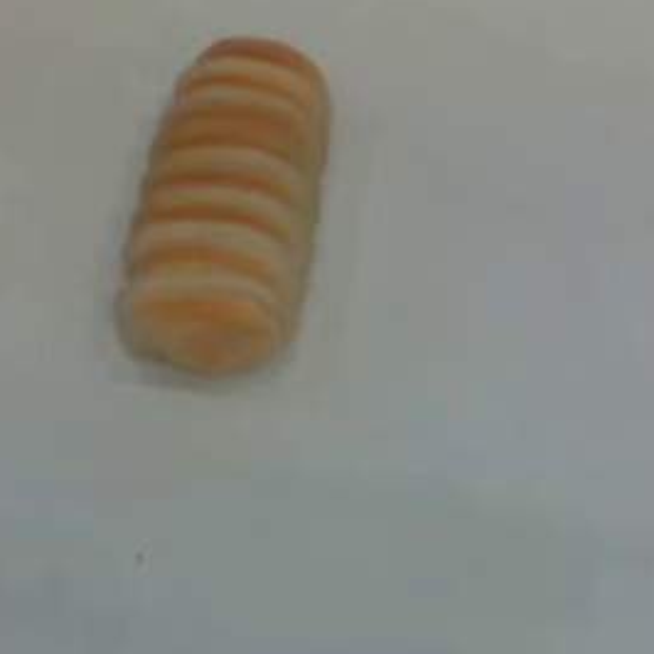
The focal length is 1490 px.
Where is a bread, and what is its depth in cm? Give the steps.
Pixel: (232, 188)
Edges: (143, 189), (314, 223)
Size in pixels = sqrt((314 - 143)**2 + (223 - 189)**2) = 174 px
Real size ~ 6.1 cm
Distance from the camera = focal length * real size / size in pixels = 1490 * 6.1 / 174 = 52.2 cm
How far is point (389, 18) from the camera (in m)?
0.624
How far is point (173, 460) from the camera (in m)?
0.508
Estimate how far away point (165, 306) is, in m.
0.497
